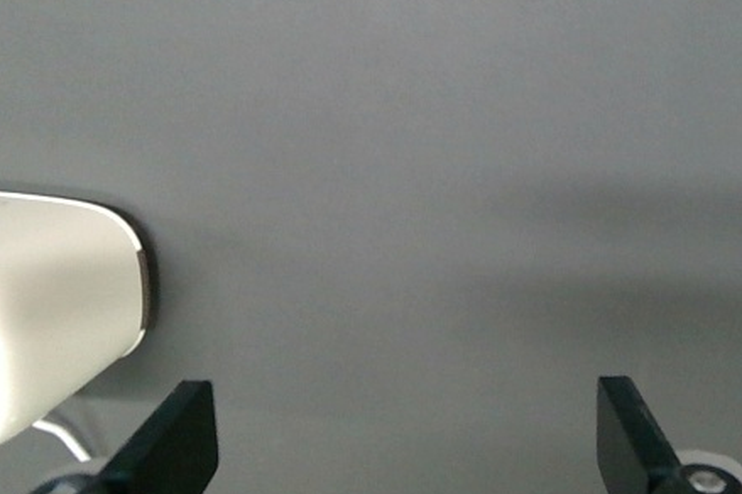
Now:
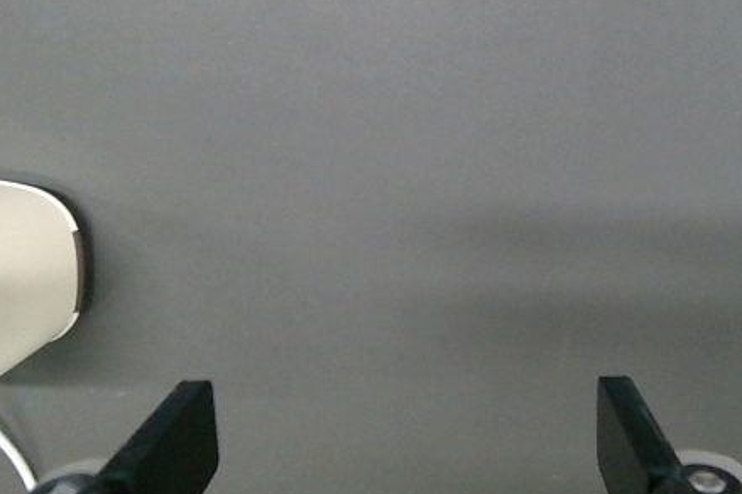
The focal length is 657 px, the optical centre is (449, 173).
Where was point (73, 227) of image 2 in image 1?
[137, 246]
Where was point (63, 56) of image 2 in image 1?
[125, 74]
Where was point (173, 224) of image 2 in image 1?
[234, 242]
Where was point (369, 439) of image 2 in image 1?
[434, 464]
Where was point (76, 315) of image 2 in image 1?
[143, 332]
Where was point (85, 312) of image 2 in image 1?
[151, 329]
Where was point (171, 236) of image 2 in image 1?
[233, 254]
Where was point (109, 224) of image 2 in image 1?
[173, 241]
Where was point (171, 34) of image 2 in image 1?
[229, 50]
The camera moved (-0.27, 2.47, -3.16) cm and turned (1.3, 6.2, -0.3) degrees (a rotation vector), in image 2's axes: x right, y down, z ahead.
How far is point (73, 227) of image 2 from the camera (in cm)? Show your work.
In image 1: (137, 246)
Lens distortion: small
With the camera's turn undone = (137, 246) rotated by (-1.3, -6.2, 0.3) degrees = (43, 264)
Parallax in y = 264 - 227 = 37 px
Pixels from centre = 264 - 173 = 91 px
Depth = (focal length × move down - pixels from centre × move ahead) / parallax = (657 × 2.47 - 91 × (-3.16)) / 37 = (1622.79 - (-287.56)) / 37 = 1910.35 / 37 = 51.6 cm
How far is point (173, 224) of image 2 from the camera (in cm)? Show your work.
In image 1: (234, 242)
Lens distortion: small
With the camera's turn undone = (234, 242) rotated by (-1.3, -6.2, 0.3) degrees = (151, 259)
Parallax in y = 259 - 224 = 35 px
Pixels from centre = 259 - 173 = 86 px
Depth = (focal length × move down - pixels from centre × move ahead) / parallax = (657 × 2.47 - 86 × (-3.16)) / 35 = (1622.79 - (-271.76)) / 35 = 1894.55 / 35 = 54.1 cm
